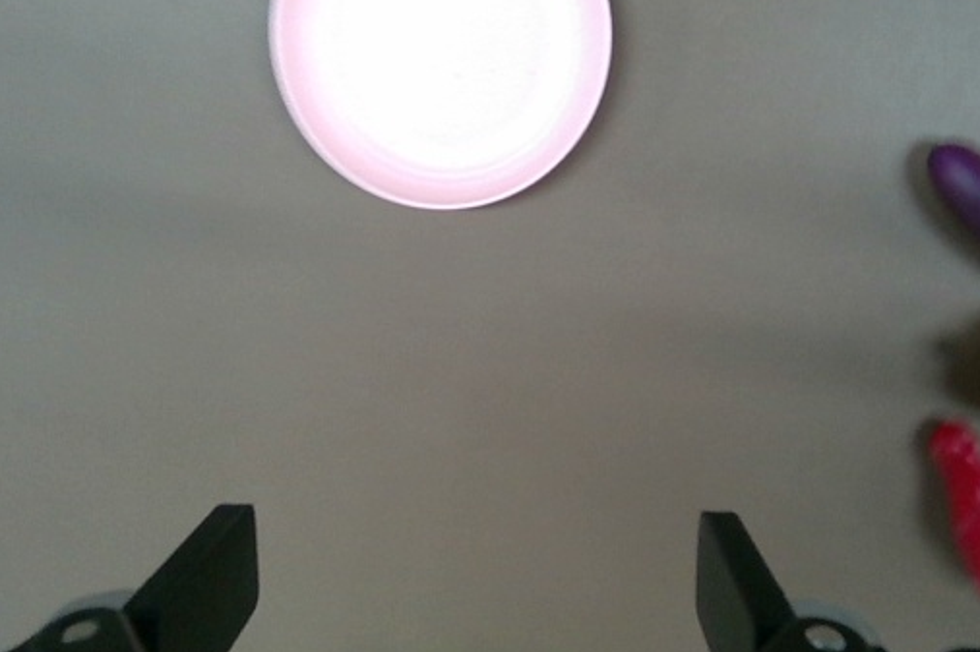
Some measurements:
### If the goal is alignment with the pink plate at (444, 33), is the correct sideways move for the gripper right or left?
Left

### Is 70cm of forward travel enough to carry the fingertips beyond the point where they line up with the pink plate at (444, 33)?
Yes

